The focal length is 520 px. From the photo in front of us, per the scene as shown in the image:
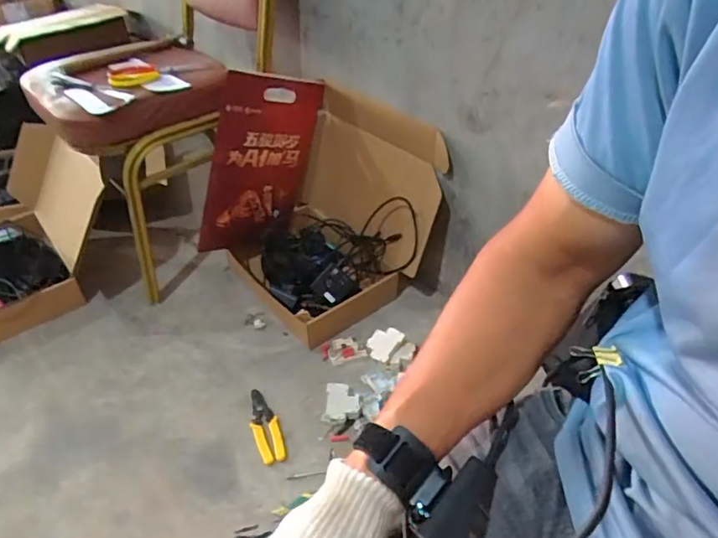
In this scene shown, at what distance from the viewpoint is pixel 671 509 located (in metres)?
0.298

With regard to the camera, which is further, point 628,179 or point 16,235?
point 16,235

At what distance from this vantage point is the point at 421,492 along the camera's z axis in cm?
35.0

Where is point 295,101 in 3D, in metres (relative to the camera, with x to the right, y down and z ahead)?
(-0.150, -0.393, 1.214)

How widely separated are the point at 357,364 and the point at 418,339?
18.0cm

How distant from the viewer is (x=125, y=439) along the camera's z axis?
1003 mm

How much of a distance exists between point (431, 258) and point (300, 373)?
38.7cm

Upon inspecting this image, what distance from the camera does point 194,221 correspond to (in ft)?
5.483

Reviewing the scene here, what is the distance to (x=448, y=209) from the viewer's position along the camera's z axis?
1.085m

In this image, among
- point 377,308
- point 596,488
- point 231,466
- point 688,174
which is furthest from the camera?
point 377,308

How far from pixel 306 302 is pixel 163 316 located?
0.391m

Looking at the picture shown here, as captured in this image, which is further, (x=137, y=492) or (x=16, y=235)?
(x=16, y=235)

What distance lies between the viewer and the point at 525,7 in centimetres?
75.4

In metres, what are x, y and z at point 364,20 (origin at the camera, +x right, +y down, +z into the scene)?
(0.009, -0.457, 0.958)

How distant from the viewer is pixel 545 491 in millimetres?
366

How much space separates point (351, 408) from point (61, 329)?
74.7 cm

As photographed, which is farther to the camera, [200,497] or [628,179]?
[200,497]

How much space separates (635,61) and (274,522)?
2.731ft

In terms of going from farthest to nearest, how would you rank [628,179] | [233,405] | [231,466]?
[233,405] > [231,466] > [628,179]

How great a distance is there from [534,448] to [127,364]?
0.981m

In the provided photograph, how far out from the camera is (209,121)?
3.801 ft

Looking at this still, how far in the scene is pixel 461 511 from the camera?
347mm

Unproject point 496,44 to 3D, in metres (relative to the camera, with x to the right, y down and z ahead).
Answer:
(0.214, -0.349, 0.823)
